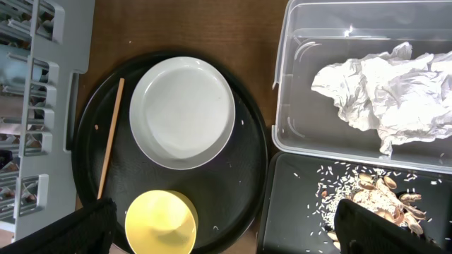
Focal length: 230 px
If one sentence says the white tissue wad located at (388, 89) is not left of centre and another says the white tissue wad is not right of centre, which sentence is wrong, the second or the first?
the second
Which way, left or right, should a helper shove the white tissue wad, as seen by the camera, so the gap between it and the gripper grows?
right
